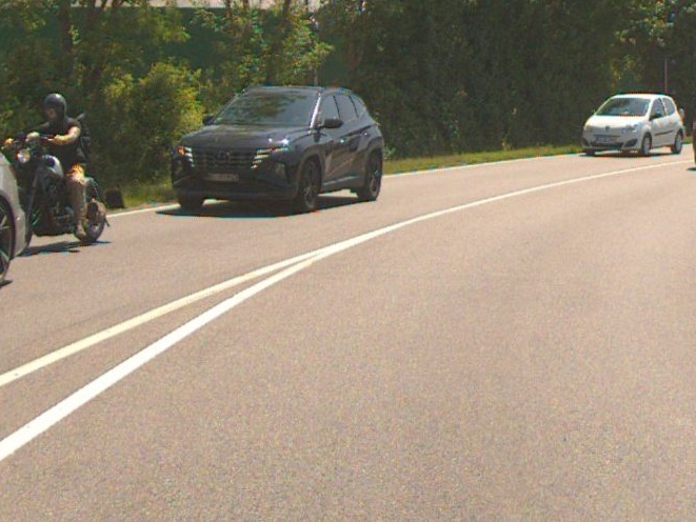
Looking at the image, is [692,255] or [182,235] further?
[182,235]

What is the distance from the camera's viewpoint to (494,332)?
37.4ft

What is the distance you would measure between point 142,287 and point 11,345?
3336mm

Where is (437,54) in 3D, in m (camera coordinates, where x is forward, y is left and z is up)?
(41.38, -2.20, 4.83)

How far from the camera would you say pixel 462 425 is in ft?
26.6

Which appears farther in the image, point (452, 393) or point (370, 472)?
point (452, 393)

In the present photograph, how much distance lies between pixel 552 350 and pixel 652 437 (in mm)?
2657

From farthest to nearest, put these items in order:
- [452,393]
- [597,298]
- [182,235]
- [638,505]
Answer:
[182,235] → [597,298] → [452,393] → [638,505]

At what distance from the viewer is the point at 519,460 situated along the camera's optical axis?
7.38 m

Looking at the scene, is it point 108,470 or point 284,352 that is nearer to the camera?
point 108,470

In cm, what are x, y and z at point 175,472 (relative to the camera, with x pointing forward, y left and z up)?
(712, 71, -82)

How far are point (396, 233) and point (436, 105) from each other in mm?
21909

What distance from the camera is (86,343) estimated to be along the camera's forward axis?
35.1 ft

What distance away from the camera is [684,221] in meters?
21.2

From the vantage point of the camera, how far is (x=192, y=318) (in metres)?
11.9

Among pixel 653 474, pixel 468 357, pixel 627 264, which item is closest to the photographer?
pixel 653 474

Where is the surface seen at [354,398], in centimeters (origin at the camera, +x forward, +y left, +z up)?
(889, -3, -67)

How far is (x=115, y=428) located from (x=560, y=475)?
86.1 inches

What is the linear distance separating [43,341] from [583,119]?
38955 mm

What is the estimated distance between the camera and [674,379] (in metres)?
9.54

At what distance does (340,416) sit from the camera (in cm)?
840

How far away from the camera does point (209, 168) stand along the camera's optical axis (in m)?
22.1

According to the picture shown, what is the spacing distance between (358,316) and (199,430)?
4225 millimetres
